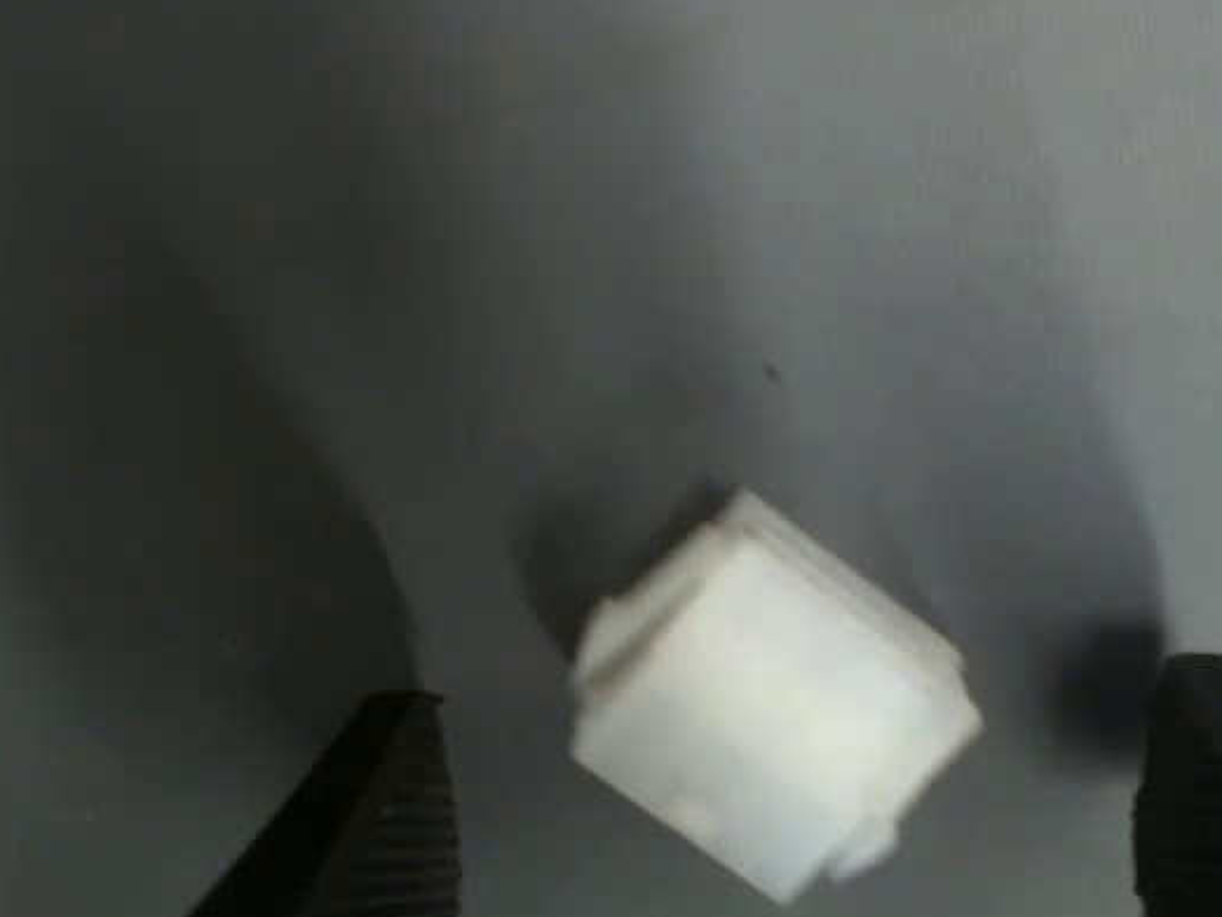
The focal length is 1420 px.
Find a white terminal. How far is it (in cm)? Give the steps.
Position in the image: (772, 723)
Edges: (620, 594), (909, 811)
Size in the image = sqrt((909 - 620)^2 + (811 - 594)^2) = 361 px
True size: about 3.0 cm
Depth = focal length * true size / size in the image = 1420 * 3.0 / 361 = 11.8 cm
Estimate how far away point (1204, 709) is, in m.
0.11
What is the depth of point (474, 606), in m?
0.13
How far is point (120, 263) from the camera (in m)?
0.12
